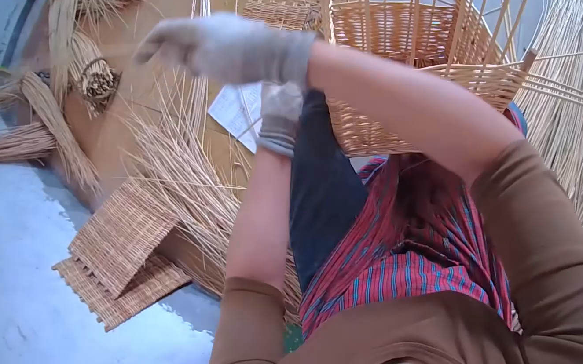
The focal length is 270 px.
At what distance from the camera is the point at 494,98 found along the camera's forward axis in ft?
1.076

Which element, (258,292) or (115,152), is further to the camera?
(115,152)

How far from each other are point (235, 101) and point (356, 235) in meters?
0.652

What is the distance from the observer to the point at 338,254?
17.83 inches

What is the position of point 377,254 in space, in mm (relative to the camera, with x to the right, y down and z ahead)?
(150, 129, 452)

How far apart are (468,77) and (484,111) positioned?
0.187m

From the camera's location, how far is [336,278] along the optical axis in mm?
450

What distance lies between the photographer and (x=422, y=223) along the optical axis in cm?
50.1

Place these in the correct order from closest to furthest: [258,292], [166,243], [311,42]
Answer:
[311,42] < [258,292] < [166,243]

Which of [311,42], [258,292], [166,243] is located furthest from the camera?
[166,243]

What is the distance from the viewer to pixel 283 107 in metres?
0.352

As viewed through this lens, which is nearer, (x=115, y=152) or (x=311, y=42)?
(x=311, y=42)

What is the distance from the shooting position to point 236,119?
2.930ft

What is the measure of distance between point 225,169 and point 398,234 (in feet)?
2.018

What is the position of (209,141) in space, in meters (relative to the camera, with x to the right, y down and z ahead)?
(-0.295, -0.141, 0.929)

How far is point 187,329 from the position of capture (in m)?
0.725

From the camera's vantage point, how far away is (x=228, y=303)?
0.333 m

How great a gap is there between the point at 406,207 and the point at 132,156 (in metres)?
1.030

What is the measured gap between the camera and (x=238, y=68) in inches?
8.17

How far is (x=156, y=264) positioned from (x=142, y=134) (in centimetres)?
51.4

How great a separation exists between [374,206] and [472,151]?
30.9 centimetres

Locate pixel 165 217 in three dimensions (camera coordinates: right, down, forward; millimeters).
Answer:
(-453, 125, 890)

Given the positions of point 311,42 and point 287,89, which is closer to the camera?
point 311,42
